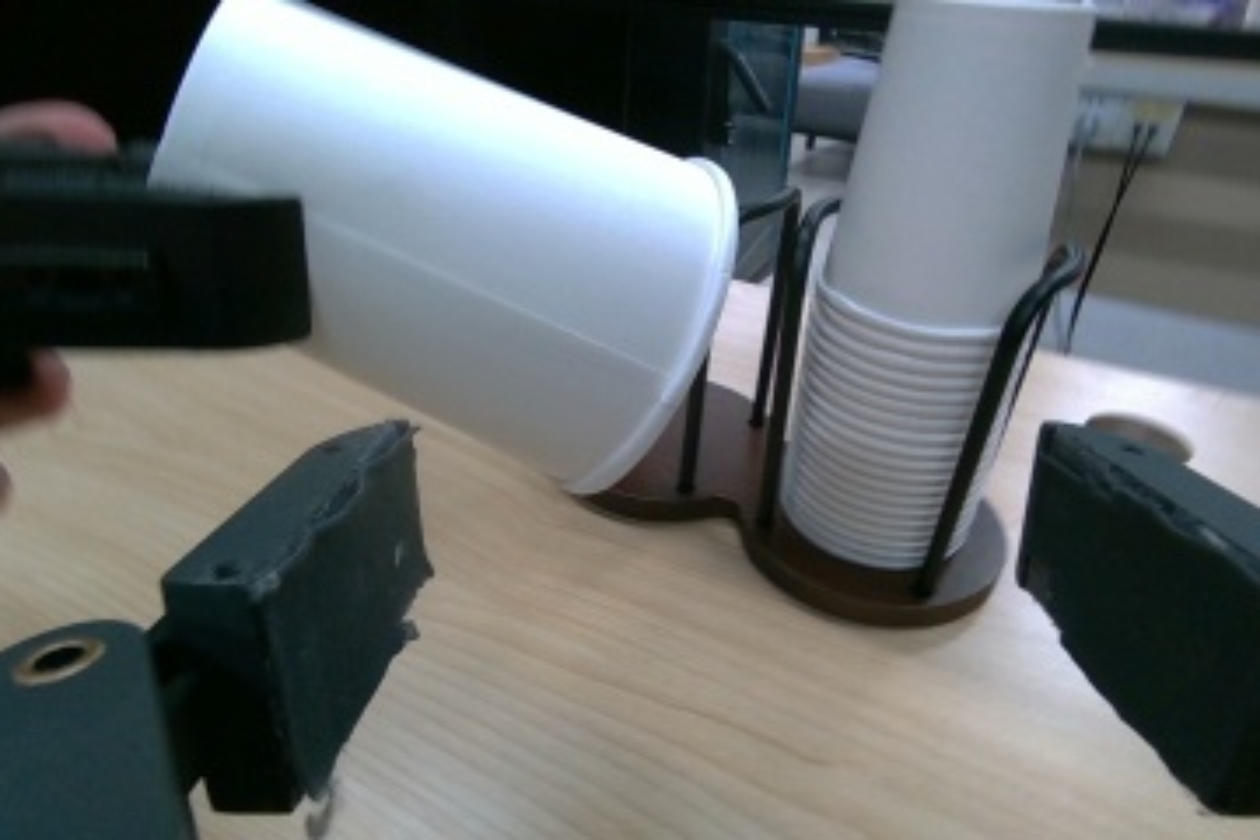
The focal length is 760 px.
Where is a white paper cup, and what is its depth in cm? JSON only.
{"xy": [519, 239], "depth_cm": 12.8}
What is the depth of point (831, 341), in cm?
25.5
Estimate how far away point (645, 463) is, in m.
0.337
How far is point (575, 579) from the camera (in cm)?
29.1
